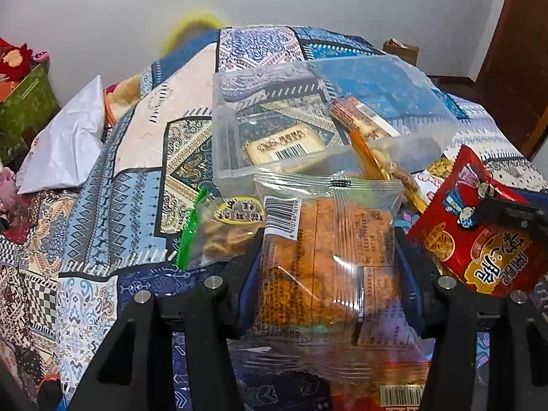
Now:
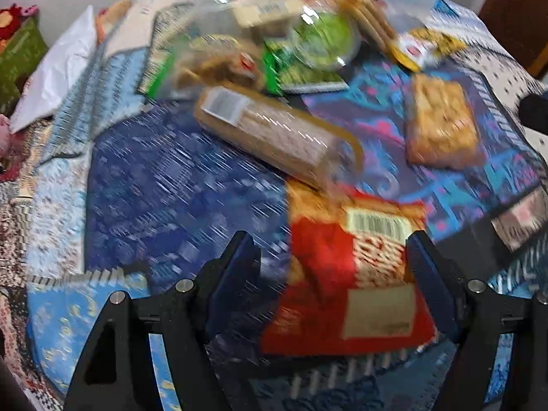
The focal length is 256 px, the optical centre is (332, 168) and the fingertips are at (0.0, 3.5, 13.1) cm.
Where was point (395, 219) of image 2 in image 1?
[415, 387]
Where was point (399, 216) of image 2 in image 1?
[419, 383]
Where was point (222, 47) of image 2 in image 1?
[246, 215]
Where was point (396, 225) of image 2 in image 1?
[415, 391]
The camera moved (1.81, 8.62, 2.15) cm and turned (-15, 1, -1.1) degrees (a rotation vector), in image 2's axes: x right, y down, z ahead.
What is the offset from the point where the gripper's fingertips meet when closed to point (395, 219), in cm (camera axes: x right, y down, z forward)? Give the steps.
Match in image 1: (415, 387)
Lens distortion: too large to triangulate
Depth ≈ 13.0 cm
Right of the camera = (x - centre x) · depth / focal length = (395 - 332) · 13.0 / 256 = 3.2 cm
Down from the camera = (y - centre y) · depth / focal length = (219 - 168) · 13.0 / 256 = 2.6 cm
Offset = (right, down, depth) - fingertips = (3.2, 2.6, 13.0) - (0.0, 3.5, 13.1) = (3.2, -0.9, -0.1) cm
Between the fingers? maybe
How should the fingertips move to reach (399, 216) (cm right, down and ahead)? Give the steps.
Match in image 1: (419, 383)
Lens distortion: too large to triangulate
Depth ≈ 13.5 cm
Right of the camera ≈ 3.7 cm
Down from the camera ≈ 2.6 cm
Offset = (right, down, depth) - fingertips = (3.7, 2.6, 13.5) - (0.0, 3.5, 13.1) = (3.7, -0.9, 0.4) cm
Between the fingers? maybe
